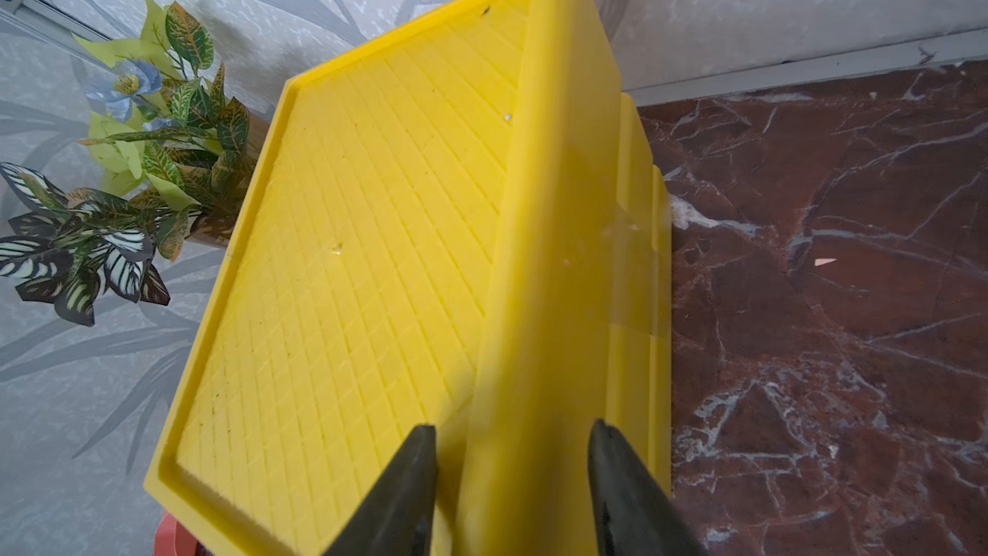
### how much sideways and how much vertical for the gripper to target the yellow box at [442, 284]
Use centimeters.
2.4 centimetres left / 1.7 centimetres up.

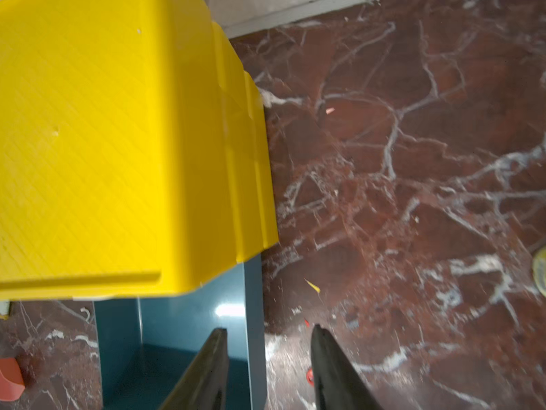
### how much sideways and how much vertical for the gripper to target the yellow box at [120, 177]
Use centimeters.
9.0 centimetres left / 4.1 centimetres up.

